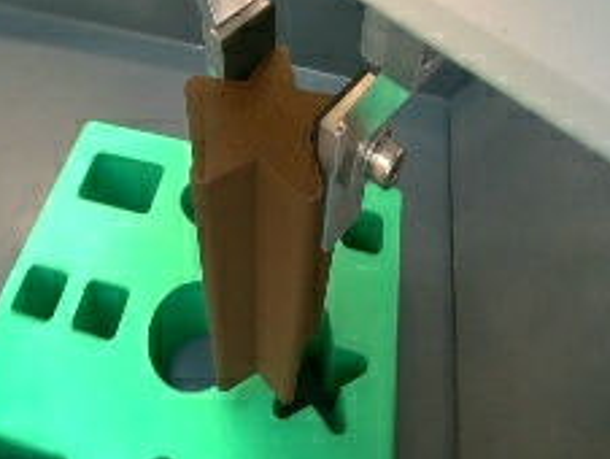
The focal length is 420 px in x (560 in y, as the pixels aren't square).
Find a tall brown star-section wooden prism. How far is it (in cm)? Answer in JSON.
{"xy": [257, 187], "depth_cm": 11.8}
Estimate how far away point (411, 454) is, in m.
0.259
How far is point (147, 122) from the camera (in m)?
0.387
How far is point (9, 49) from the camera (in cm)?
43.0
